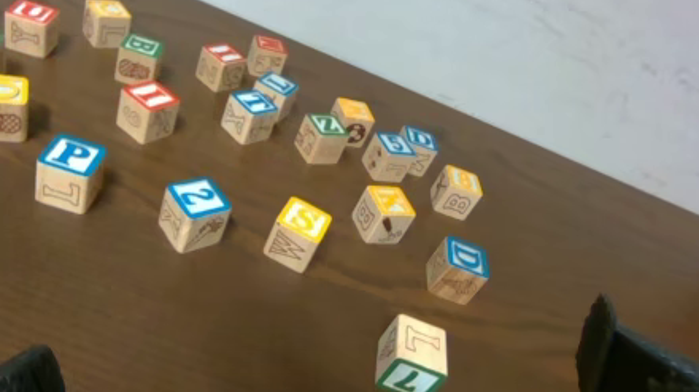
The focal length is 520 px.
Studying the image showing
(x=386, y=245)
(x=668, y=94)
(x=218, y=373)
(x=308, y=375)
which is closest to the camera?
(x=218, y=373)

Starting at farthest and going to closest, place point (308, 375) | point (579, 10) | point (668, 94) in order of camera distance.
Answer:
1. point (668, 94)
2. point (579, 10)
3. point (308, 375)

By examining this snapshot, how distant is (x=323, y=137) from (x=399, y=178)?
0.268 ft

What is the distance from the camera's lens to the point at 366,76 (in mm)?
597

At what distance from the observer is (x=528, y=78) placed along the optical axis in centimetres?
59.8

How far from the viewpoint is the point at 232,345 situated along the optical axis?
0.273m

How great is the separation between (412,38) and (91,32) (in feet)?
1.098

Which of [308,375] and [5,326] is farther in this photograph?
[308,375]

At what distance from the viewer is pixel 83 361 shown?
23.2 cm

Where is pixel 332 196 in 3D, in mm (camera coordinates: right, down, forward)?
(-14, 0, 405)

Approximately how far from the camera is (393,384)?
0.948 ft

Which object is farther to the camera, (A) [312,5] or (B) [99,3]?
(A) [312,5]

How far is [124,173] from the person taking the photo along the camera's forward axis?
0.331 m

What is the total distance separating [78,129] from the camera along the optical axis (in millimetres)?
344

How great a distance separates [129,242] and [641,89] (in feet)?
1.838

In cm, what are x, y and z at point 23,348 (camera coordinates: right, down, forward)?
(-15.0, 7.0, 22.4)

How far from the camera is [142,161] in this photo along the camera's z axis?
1.139 ft

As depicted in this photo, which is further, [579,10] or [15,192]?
[579,10]

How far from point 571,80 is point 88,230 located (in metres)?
0.525

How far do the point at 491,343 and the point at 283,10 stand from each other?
0.419m

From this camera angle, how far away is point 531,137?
0.639m

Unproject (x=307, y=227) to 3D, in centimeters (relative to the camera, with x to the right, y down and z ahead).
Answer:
(-2.6, 2.0, 31.7)

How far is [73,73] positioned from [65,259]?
0.188 meters
